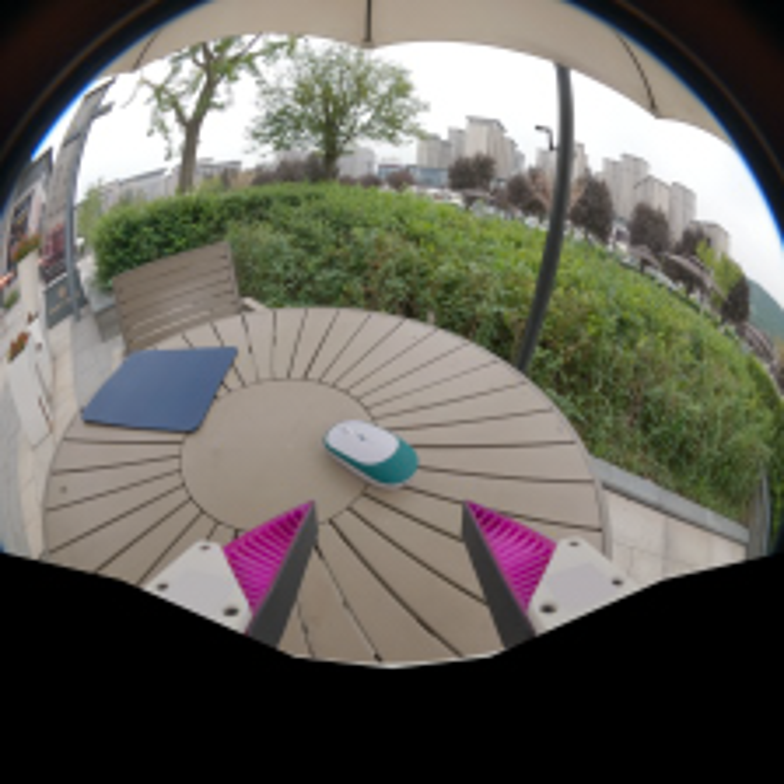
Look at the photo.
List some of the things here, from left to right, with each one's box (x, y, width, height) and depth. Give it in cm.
- blue mouse pad: [84, 346, 154, 88], 35.4 cm
- brown slatted chair: [112, 242, 147, 112], 76.2 cm
- white and teal computer mouse: [326, 420, 94, 66], 28.9 cm
- black metal pole: [518, 63, 56, 311], 80.8 cm

